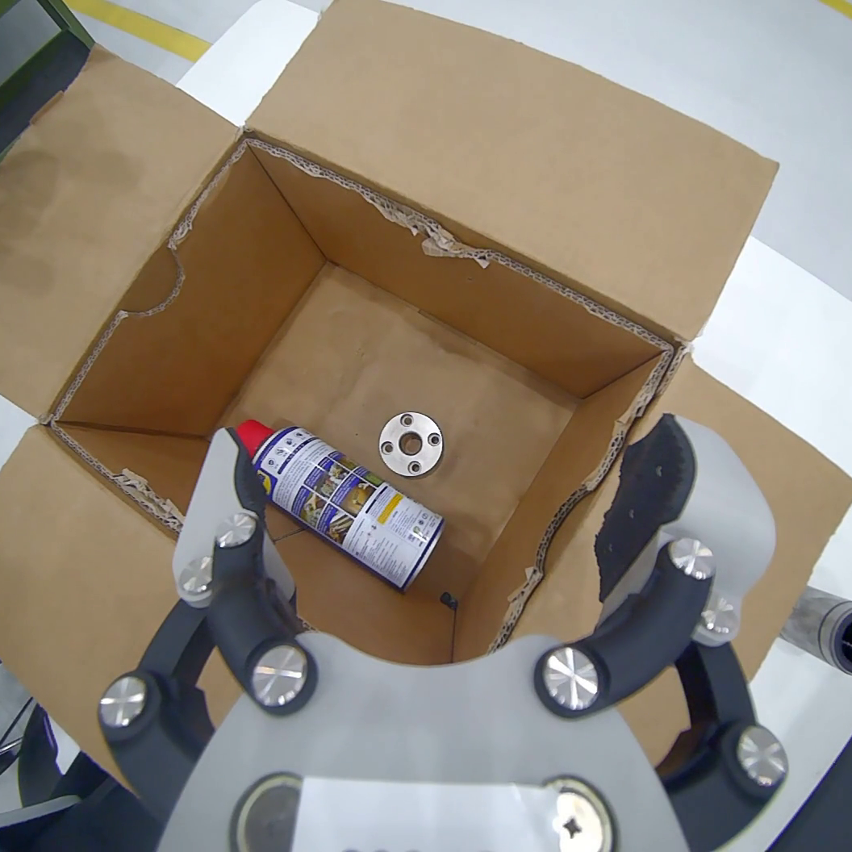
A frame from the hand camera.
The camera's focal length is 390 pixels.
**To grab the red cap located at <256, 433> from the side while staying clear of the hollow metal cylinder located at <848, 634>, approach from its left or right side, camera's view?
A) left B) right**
A)

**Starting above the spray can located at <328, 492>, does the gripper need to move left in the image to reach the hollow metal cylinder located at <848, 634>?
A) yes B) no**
B)

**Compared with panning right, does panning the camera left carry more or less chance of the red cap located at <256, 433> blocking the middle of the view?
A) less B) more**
B)

